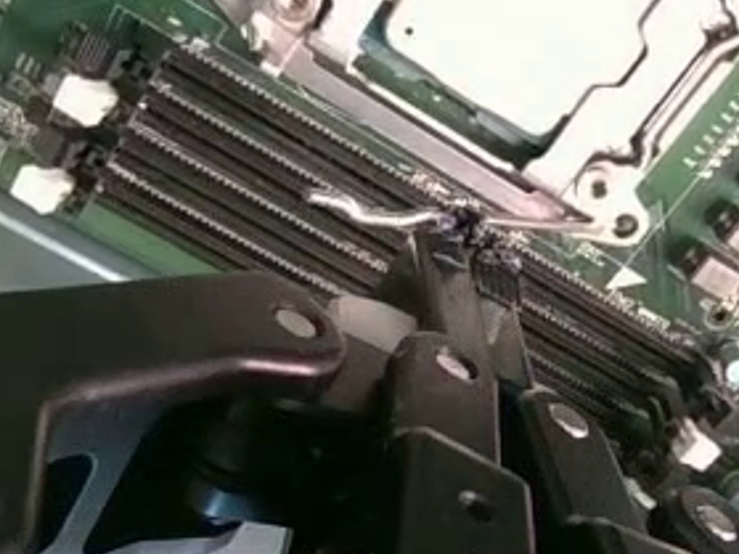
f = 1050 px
Give me the depth of the point at (67, 536). Use centimeters. 9.5
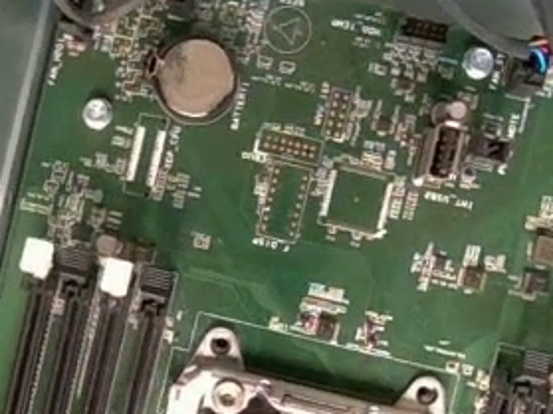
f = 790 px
Give me the depth of the point at (310, 254). Use centimeters. 21.0
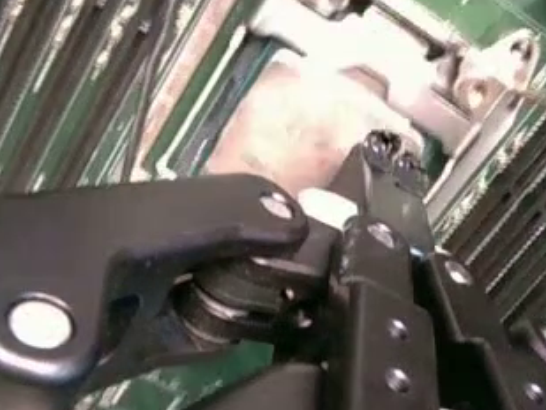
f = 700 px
Give me the depth of the point at (264, 23). Use centimeters. 15.2
